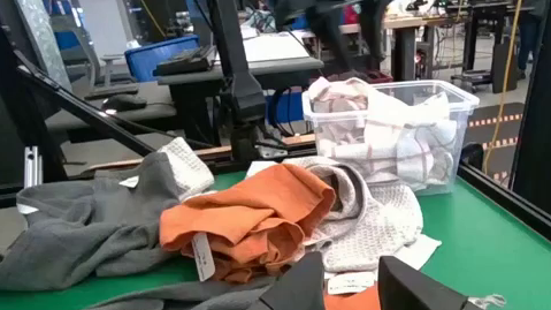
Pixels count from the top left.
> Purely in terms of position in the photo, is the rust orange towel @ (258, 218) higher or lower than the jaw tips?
higher
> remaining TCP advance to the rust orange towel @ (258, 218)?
0.289 m
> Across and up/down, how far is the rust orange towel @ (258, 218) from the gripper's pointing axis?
left by 0.078 m and down by 0.104 m
